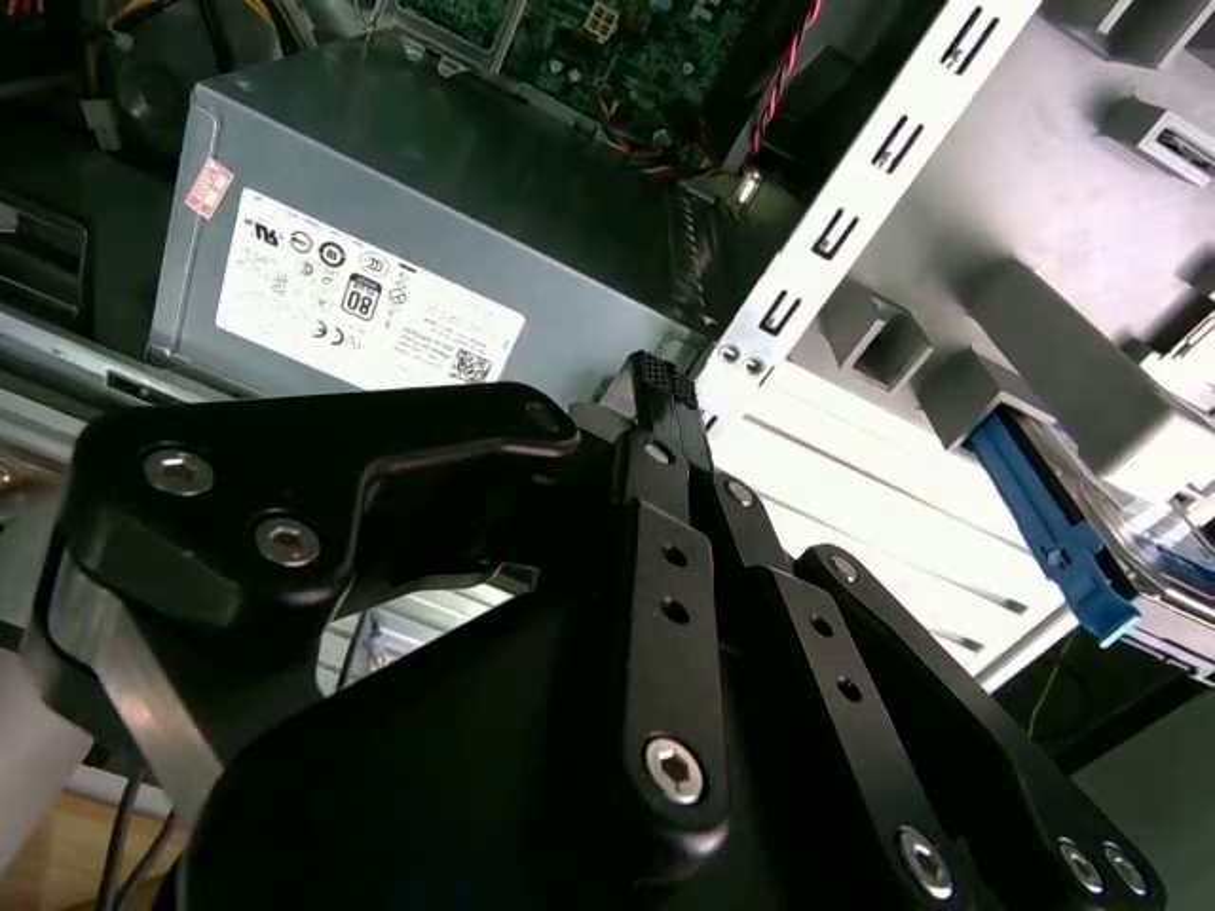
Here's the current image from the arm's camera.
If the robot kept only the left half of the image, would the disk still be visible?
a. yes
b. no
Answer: b.
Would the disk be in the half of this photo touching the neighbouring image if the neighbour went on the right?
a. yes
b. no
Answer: a.
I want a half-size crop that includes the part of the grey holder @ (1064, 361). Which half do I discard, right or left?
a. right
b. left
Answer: b.
